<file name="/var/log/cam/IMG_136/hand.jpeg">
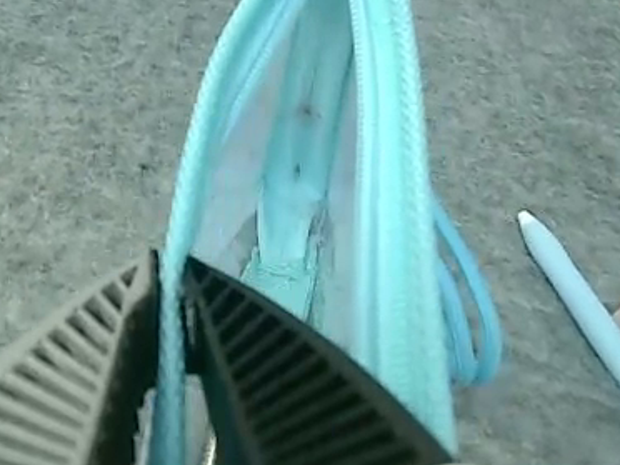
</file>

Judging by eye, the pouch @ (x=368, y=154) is 14 cm from the camera.
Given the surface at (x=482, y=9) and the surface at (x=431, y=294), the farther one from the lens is the surface at (x=482, y=9).
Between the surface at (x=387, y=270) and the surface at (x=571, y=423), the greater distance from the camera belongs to the surface at (x=571, y=423).
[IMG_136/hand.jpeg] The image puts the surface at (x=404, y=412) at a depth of 9 cm.
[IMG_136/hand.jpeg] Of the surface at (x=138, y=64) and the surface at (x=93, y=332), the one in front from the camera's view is the surface at (x=93, y=332).
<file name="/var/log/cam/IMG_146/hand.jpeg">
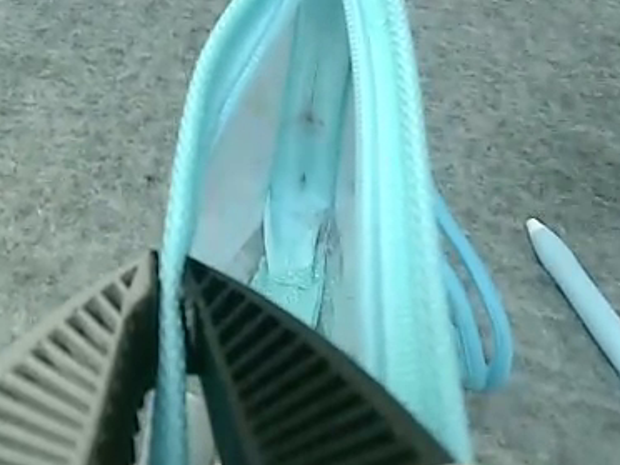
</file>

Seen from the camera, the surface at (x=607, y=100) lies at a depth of 49 cm.
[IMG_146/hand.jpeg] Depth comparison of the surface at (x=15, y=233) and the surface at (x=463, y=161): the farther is the surface at (x=463, y=161).
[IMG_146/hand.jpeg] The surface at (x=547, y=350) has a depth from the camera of 36 cm.
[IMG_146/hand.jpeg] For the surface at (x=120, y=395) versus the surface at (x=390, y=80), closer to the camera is the surface at (x=120, y=395).
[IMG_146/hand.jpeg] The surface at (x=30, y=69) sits 40 cm from the camera.
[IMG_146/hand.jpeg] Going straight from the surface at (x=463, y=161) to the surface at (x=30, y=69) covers 25 cm.
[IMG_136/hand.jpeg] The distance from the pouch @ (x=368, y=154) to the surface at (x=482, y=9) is 39 cm.
